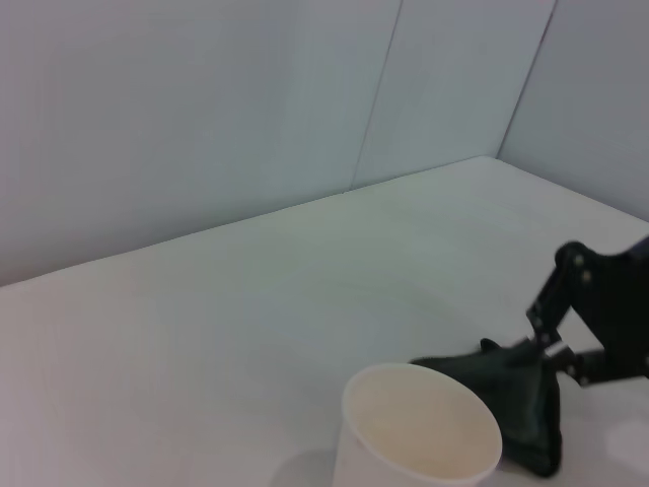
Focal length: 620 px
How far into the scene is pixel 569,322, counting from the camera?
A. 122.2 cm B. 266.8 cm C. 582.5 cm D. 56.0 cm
D. 56.0 cm
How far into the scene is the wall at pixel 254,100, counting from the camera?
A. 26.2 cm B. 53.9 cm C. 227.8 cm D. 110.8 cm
B. 53.9 cm
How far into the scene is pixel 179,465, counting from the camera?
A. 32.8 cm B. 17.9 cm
A. 32.8 cm
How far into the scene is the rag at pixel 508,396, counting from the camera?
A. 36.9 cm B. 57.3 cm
A. 36.9 cm
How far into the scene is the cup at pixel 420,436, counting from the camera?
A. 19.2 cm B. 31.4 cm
B. 31.4 cm
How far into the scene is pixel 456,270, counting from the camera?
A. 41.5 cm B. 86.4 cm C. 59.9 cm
C. 59.9 cm
